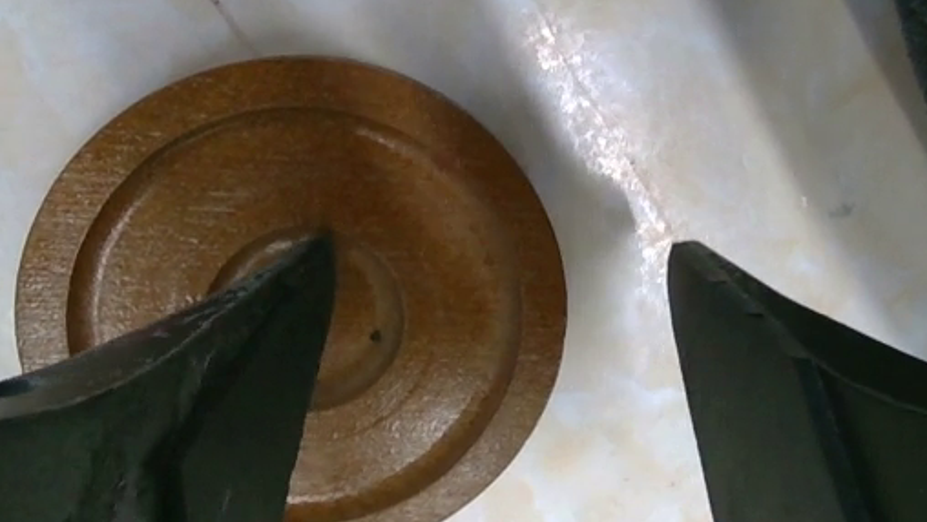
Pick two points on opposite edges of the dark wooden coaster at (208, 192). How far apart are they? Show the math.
Actual size ≈ 11.3 cm
Edge pixels: (98, 131), (519, 449)
Apparent size = √((519 − 98)² + (449 − 131)²) = 528 px
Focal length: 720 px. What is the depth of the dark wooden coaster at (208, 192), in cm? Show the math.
Depth = focal length × actual size / apparent size = 720 × 11.3 / 528 = 15.4 cm
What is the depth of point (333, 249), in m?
0.15
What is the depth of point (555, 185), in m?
0.16
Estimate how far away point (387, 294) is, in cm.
15.5
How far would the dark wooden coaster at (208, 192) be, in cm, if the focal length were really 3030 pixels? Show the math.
Depth = focal length × actual size / apparent size = 3030 × 11.3 / 528 = 64.8 cm
